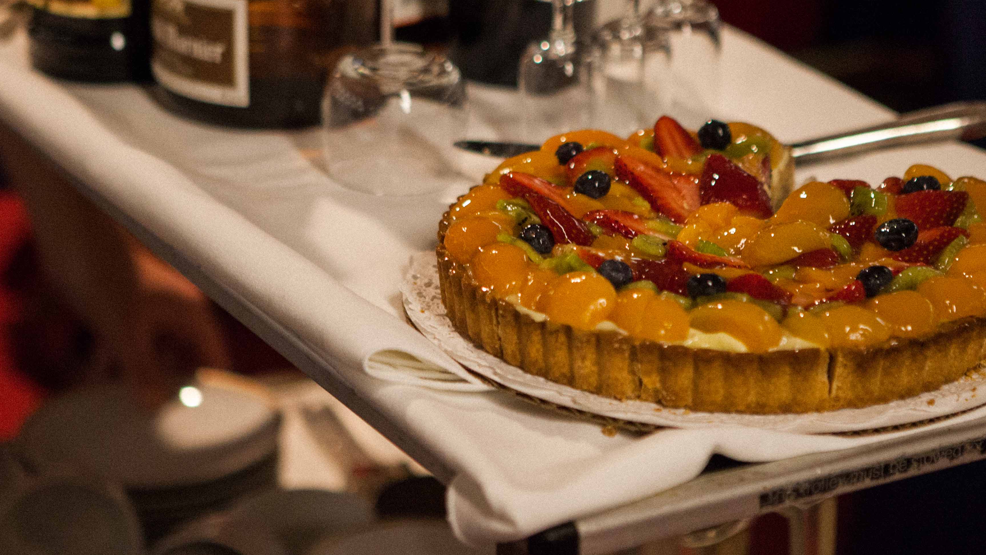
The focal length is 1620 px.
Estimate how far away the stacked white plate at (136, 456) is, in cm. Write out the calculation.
Opposite edges: (16, 441), (279, 436)
Physical span ≈ 23.0 cm
Span in the image = √((279 − 16)² + (441 − 436)²) = 263 px
Distance from the camera = focal length × physical span ÷ span in the image = 1620 × 23.0 ÷ 263 = 141.7 cm
